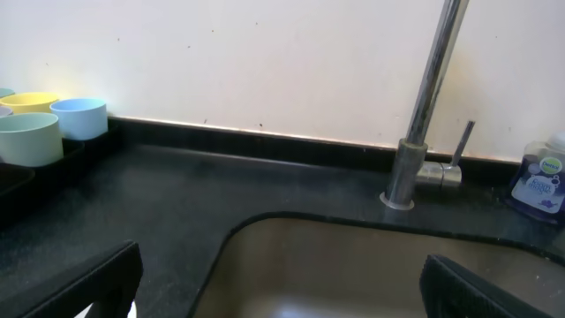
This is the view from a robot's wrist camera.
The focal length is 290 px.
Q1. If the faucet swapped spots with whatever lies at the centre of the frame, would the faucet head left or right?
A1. left

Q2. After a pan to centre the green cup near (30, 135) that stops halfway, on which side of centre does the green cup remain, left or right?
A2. left

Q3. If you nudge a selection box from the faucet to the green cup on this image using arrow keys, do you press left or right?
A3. left

